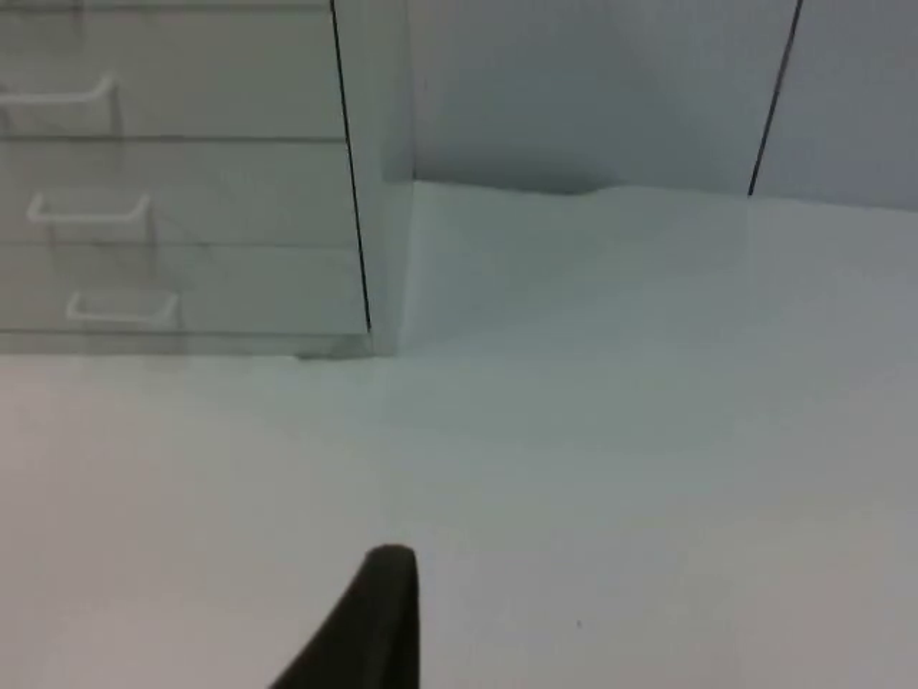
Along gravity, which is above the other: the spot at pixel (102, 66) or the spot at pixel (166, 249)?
spot at pixel (102, 66)
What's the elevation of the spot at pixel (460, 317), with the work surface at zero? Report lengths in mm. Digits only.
0
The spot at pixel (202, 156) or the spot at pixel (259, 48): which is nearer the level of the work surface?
spot at pixel (202, 156)
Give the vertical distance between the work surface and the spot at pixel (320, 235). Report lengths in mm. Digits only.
106
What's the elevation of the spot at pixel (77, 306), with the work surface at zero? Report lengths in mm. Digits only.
42
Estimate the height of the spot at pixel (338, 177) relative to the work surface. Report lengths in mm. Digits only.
147
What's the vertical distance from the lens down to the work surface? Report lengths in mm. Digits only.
409
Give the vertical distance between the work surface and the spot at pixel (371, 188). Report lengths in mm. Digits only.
140
